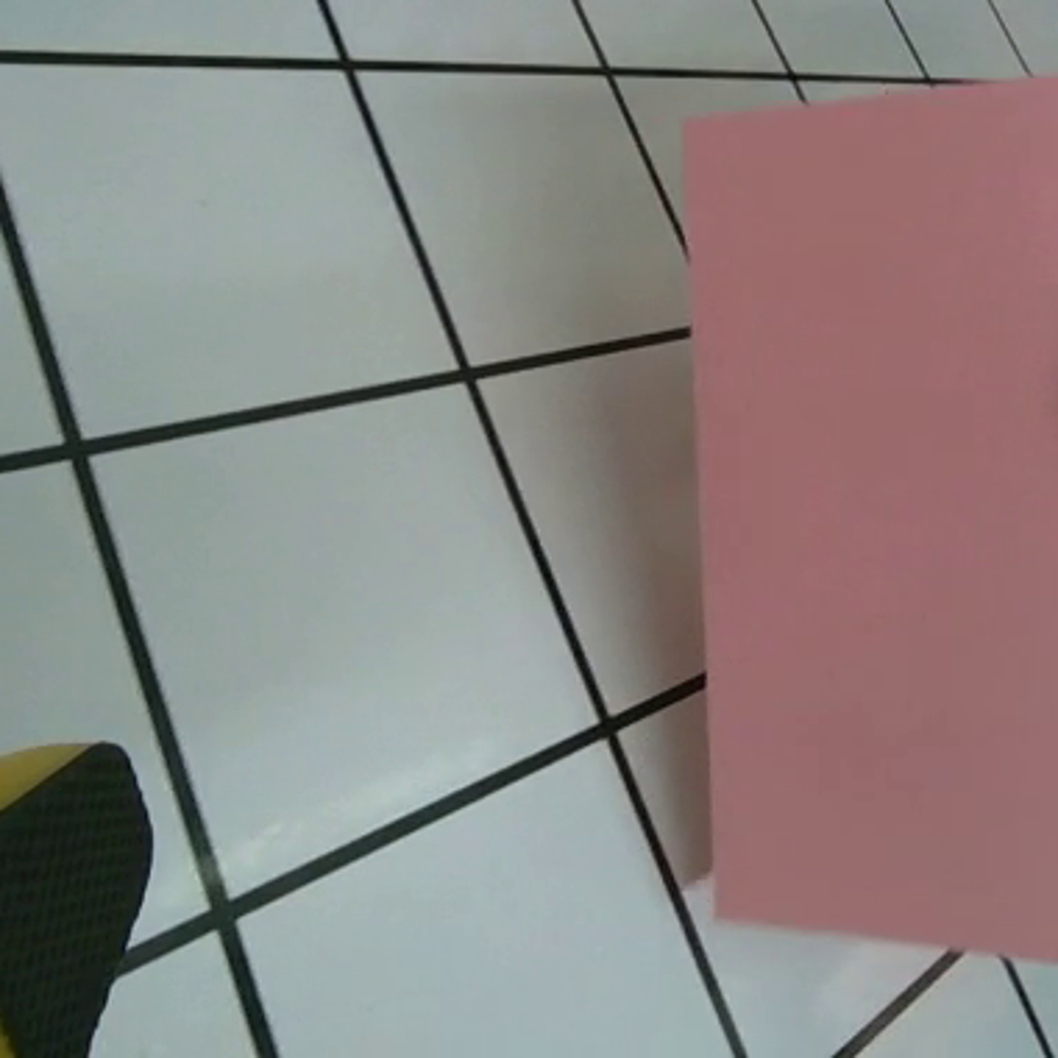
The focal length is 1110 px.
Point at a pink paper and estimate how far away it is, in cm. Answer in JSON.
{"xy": [1000, 627], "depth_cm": 23.5}
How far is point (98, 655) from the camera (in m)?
0.220
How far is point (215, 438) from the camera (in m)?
0.252
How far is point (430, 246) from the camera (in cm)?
31.0
